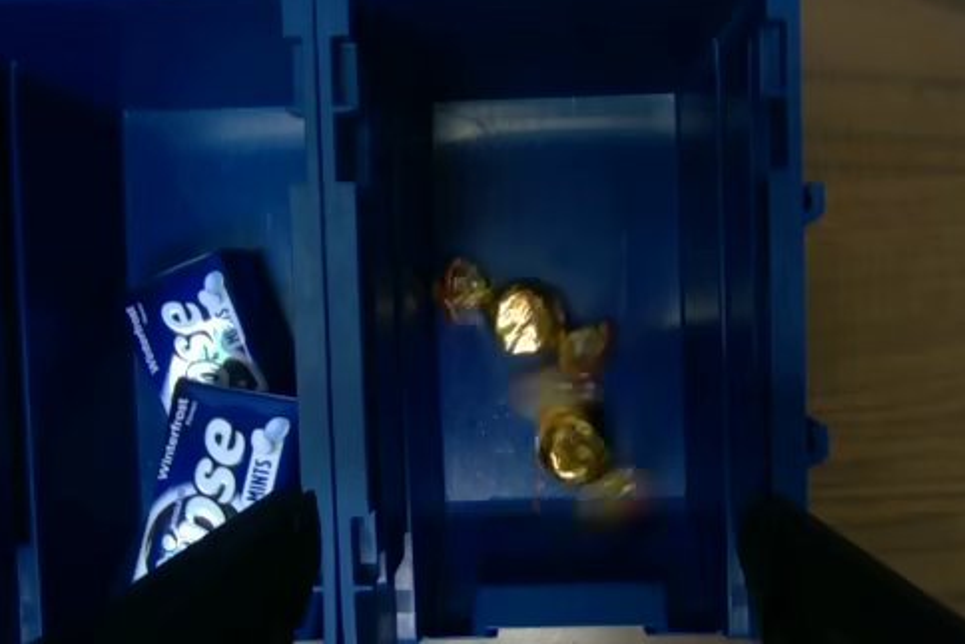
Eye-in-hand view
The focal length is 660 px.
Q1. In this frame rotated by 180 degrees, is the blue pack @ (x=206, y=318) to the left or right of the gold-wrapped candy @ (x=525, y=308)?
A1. right

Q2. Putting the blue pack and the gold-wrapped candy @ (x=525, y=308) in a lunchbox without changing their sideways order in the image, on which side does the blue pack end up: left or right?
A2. left

